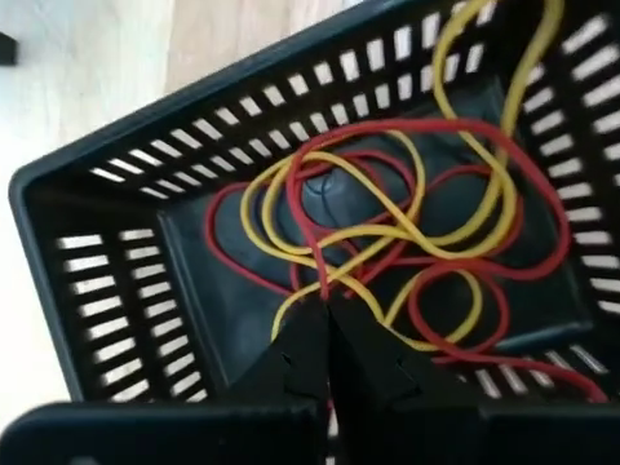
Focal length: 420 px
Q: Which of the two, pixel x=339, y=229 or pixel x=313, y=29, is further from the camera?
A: It would be pixel x=339, y=229.
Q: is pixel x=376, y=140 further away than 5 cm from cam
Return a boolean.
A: true
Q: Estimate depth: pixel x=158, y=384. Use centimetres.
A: Its depth is about 13.1 cm.
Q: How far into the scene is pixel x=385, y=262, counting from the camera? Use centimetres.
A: 13.1 cm from the camera.
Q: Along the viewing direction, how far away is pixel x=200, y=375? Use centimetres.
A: Looks like 15.0 cm.
